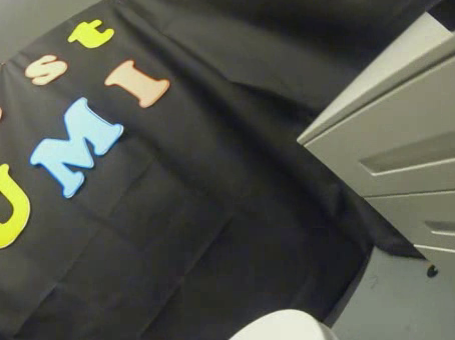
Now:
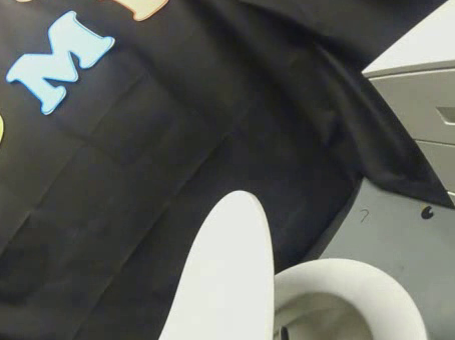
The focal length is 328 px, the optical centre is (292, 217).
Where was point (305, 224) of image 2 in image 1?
[317, 296]
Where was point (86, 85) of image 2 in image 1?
[101, 171]
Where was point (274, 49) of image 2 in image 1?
[269, 128]
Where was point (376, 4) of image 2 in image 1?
[351, 65]
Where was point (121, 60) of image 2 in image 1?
[131, 147]
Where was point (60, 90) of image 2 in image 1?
[78, 175]
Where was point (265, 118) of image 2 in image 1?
[268, 195]
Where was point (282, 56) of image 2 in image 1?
[277, 134]
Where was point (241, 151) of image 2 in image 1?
[247, 229]
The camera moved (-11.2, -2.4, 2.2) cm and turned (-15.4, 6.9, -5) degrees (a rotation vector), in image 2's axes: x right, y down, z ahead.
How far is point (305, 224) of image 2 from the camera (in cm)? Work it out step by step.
Match in image 1: (317, 296)
Lens distortion: too large to triangulate
Estimated depth ≈ 120.3 cm
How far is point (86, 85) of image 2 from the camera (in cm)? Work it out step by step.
Match in image 1: (101, 171)
Lens distortion: too large to triangulate
Estimated depth ≈ 88.1 cm
